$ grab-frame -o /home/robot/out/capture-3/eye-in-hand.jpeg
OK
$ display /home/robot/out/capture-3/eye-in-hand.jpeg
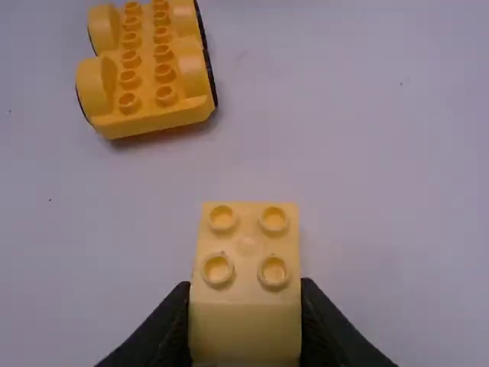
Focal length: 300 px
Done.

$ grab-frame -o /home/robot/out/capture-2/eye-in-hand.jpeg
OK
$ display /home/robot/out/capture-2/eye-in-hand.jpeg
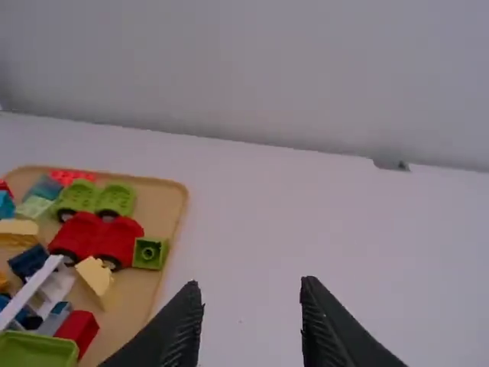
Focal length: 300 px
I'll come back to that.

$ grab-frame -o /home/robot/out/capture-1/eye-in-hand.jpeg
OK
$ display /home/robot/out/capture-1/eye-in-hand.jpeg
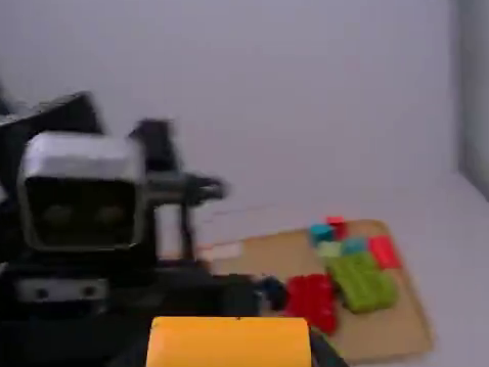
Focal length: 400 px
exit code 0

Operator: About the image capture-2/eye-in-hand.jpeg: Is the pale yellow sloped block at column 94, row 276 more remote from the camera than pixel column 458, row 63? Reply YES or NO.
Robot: NO
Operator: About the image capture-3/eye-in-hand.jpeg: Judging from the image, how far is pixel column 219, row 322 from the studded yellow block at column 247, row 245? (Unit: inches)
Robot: 0.9 inches
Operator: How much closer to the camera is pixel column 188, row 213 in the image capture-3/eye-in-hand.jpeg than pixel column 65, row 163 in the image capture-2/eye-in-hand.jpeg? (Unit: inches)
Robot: 13.8 inches
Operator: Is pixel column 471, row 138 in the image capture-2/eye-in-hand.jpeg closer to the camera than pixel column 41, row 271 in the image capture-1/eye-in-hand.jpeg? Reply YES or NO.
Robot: NO
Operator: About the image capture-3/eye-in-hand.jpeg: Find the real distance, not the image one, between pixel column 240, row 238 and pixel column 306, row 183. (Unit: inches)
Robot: 1.8 inches
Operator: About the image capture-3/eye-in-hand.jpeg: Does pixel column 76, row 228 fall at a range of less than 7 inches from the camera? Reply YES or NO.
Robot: YES
